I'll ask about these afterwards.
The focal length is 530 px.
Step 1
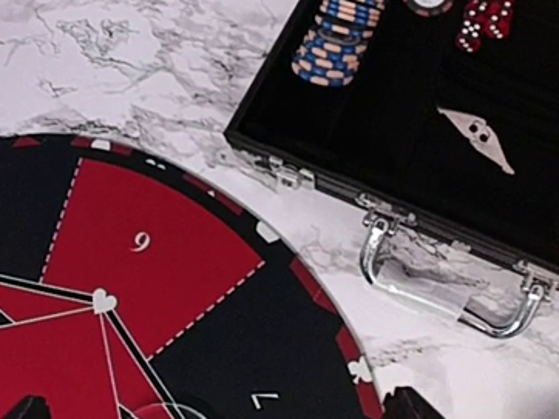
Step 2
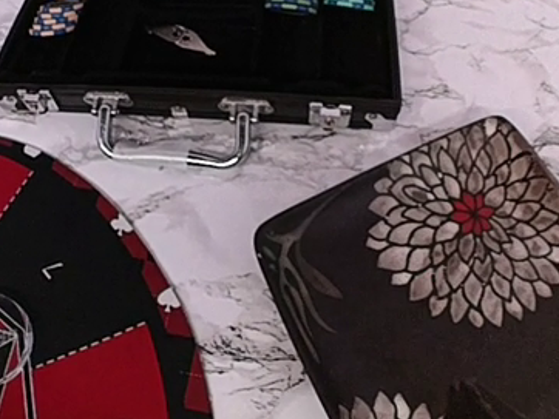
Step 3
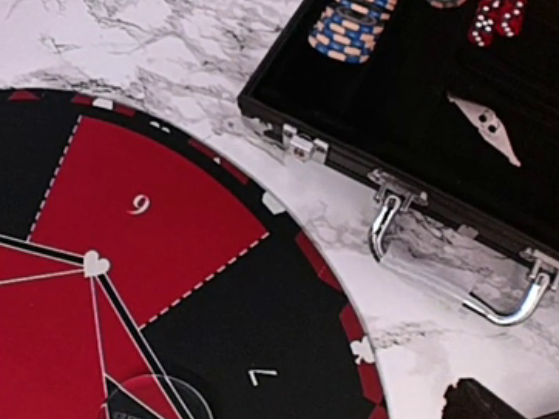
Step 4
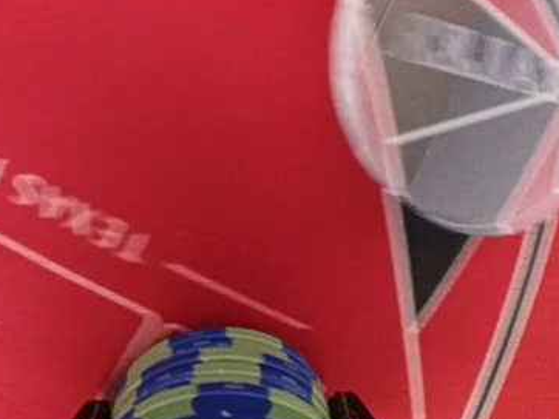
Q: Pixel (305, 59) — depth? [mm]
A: 84
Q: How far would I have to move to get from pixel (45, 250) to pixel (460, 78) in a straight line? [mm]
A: 77
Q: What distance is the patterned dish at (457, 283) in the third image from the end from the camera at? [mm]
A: 307
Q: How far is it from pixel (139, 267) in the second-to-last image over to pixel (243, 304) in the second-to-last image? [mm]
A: 61
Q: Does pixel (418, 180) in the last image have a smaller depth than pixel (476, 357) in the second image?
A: yep
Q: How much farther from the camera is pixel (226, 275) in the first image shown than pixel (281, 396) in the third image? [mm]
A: 40
